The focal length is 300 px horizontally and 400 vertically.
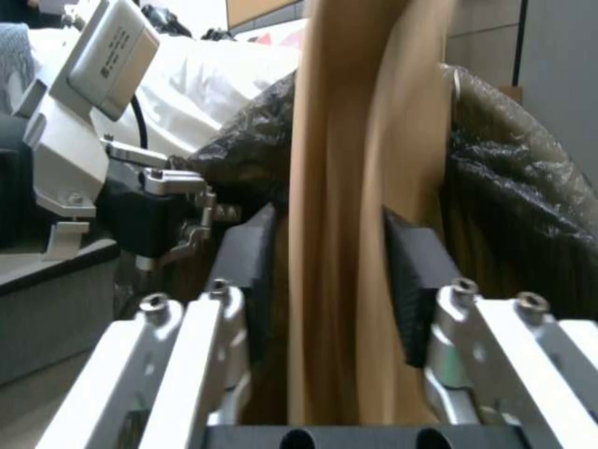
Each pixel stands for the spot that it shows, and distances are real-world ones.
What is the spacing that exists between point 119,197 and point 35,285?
0.647 metres

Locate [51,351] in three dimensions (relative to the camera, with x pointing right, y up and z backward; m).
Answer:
(-0.568, -0.215, -0.689)

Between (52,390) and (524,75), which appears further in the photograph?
(524,75)

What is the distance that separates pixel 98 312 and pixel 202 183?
691 mm

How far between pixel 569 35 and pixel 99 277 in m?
1.630

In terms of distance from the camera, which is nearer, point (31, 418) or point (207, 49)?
point (31, 418)

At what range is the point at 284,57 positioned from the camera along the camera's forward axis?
0.875 m

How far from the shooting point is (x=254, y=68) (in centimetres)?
80.9

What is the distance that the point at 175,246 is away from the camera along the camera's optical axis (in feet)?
0.683

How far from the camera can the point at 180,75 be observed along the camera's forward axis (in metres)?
0.700

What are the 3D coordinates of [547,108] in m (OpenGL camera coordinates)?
(0.980, 0.347, -1.199)

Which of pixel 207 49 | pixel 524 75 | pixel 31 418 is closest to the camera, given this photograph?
pixel 31 418

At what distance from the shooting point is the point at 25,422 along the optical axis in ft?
1.841

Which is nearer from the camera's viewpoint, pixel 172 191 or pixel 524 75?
pixel 172 191

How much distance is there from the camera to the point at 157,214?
0.190 meters

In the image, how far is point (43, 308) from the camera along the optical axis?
662 mm

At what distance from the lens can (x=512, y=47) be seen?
123.8 centimetres

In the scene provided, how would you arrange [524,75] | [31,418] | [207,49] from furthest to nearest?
1. [524,75]
2. [207,49]
3. [31,418]

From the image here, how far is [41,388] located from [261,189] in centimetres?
71.1

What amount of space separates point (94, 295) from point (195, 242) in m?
0.661

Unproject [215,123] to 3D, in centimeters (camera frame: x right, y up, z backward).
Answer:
(-20.6, 18.5, -73.7)

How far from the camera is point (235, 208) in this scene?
0.715 feet

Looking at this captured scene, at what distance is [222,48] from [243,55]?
2.13 inches
